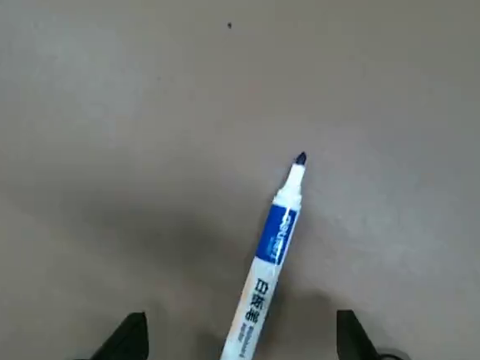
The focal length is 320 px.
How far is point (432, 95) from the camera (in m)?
0.170
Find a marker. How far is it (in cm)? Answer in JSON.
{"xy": [262, 278], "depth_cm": 15.7}
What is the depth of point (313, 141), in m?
0.173
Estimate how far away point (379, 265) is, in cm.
16.6
